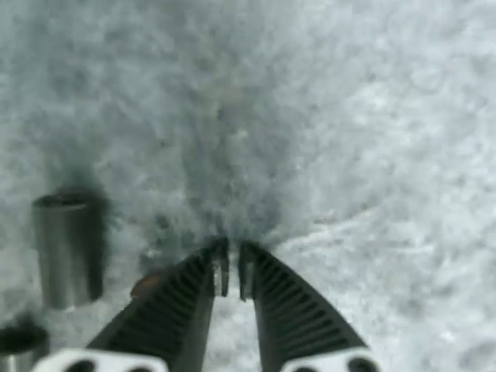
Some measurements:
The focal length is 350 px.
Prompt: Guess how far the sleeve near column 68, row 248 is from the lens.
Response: 10.9 cm, roughly.

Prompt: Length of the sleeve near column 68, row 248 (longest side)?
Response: 3.8 cm.

